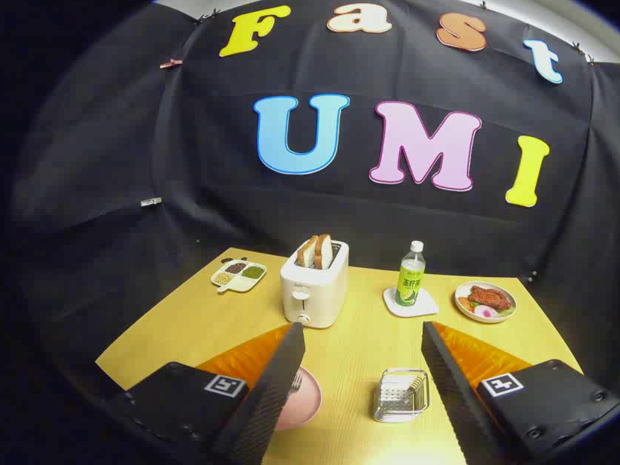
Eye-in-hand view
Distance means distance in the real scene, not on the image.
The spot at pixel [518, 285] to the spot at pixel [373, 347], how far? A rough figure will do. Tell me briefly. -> Estimated: 61 centimetres.
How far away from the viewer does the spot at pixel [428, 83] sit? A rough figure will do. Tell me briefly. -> Estimated at 61 centimetres.
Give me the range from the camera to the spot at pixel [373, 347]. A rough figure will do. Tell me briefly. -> It's about 49 centimetres away.
